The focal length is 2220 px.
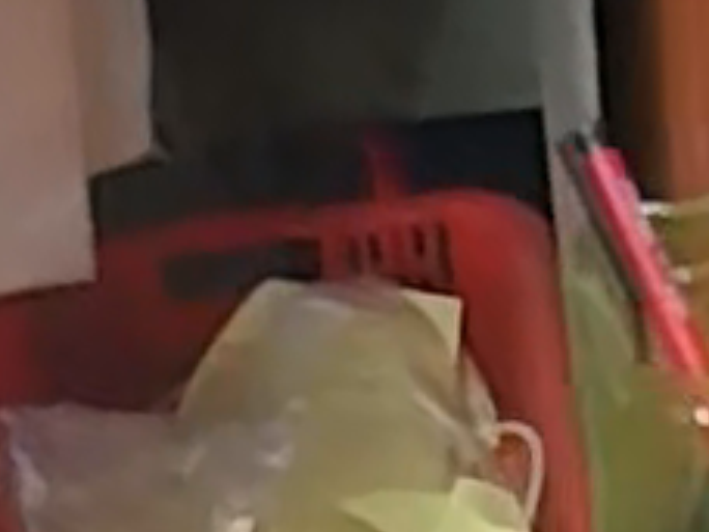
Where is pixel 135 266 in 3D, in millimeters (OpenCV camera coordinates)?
(-129, 0, 1304)

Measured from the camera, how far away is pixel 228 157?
1581 mm

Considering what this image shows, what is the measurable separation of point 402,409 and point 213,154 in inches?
17.97

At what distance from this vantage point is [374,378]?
117.0 cm

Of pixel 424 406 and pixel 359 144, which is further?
pixel 359 144

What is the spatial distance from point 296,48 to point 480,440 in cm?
42.5

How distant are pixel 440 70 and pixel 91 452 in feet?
1.548

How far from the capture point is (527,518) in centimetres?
106.6

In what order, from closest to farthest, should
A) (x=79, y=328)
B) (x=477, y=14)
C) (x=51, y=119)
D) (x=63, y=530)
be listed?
(x=51, y=119)
(x=63, y=530)
(x=79, y=328)
(x=477, y=14)

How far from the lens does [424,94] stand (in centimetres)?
150.6

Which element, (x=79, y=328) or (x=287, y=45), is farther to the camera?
(x=287, y=45)

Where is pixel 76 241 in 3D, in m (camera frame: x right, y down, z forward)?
(-0.093, -0.008, 0.746)

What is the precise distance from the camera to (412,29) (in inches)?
57.98

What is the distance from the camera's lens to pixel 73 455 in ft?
3.725

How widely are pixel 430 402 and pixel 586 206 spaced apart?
2.217 ft

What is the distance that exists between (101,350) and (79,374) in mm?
19

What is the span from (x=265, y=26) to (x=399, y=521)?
20.35 inches

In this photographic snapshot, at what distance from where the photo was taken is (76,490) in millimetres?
1106

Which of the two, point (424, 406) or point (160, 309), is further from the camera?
point (160, 309)

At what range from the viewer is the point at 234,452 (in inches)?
43.32

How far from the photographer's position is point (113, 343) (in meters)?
1.315

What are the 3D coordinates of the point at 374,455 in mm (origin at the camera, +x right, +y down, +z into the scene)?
(11, 101, 1178)

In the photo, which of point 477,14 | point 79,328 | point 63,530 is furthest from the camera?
point 477,14
